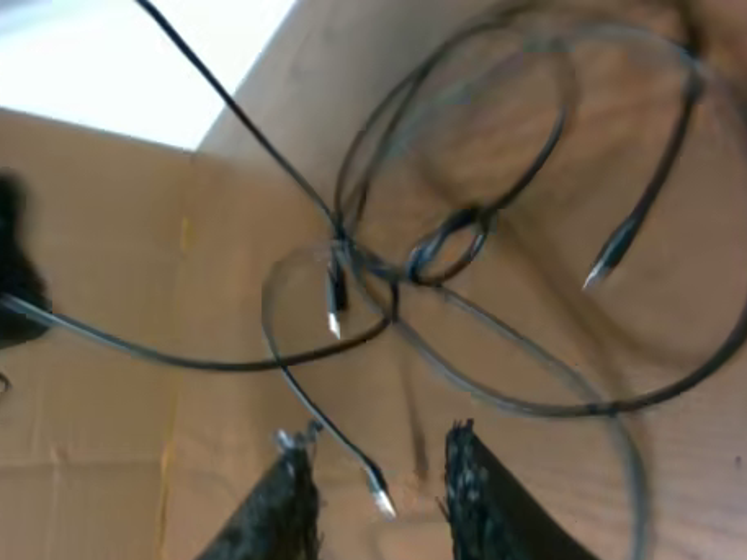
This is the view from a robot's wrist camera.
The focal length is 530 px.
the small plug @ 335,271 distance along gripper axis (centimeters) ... 36.5
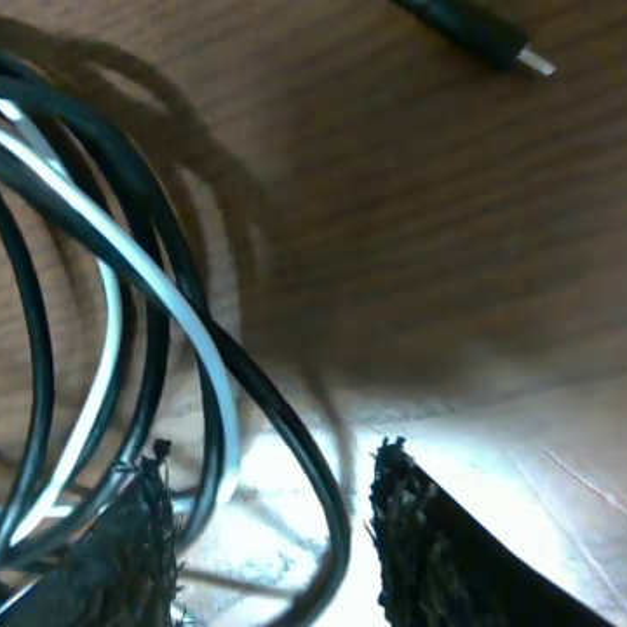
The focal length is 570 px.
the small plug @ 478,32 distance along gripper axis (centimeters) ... 4.6
